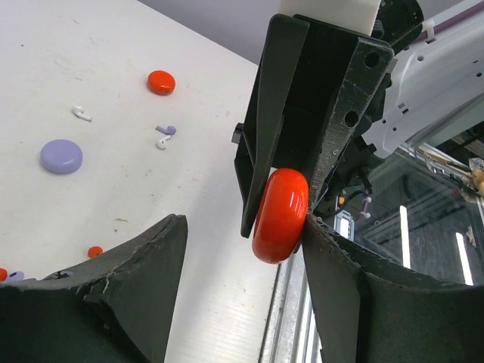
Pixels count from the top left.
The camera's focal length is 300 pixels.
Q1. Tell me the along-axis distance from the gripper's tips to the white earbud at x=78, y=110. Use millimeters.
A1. 291 mm

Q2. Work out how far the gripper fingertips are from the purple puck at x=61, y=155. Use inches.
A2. 13.6 in

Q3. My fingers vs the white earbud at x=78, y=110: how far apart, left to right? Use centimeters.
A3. left 25.5 cm

